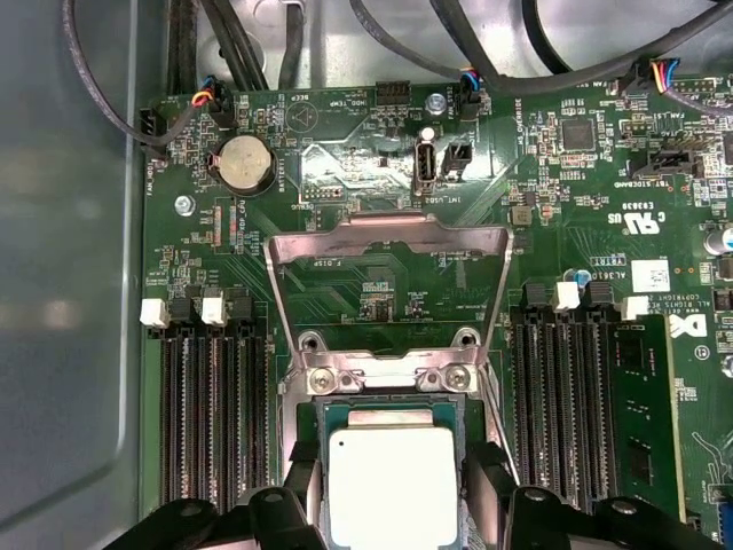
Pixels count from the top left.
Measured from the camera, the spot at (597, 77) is 161 millimeters away.
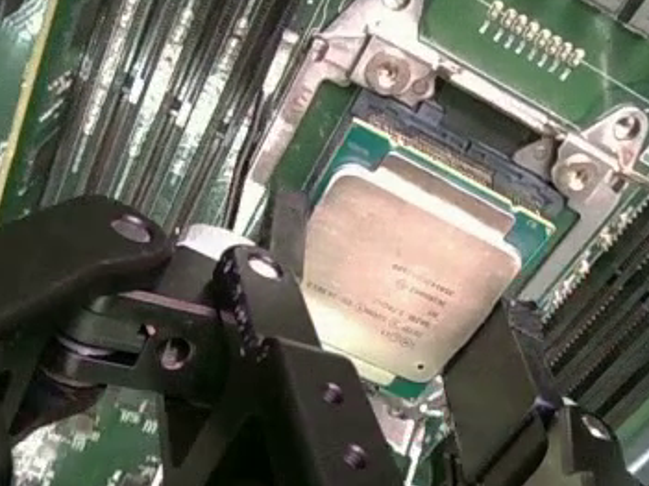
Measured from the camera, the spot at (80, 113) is 155 millimeters away.
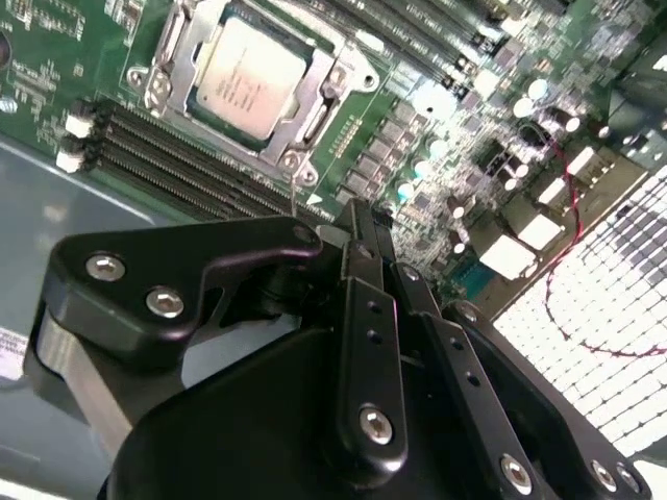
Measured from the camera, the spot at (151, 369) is 70 millimeters away.
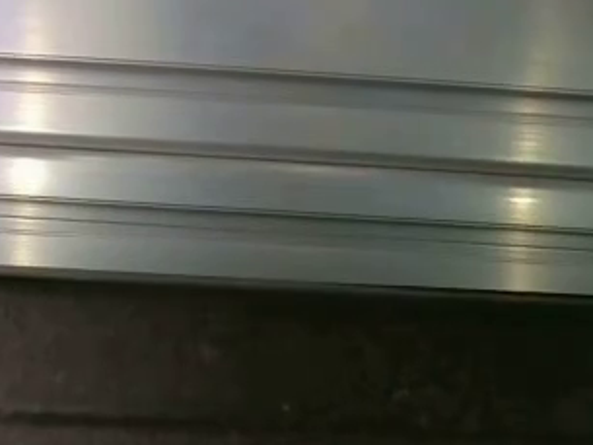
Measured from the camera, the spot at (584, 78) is 229 millimeters away.
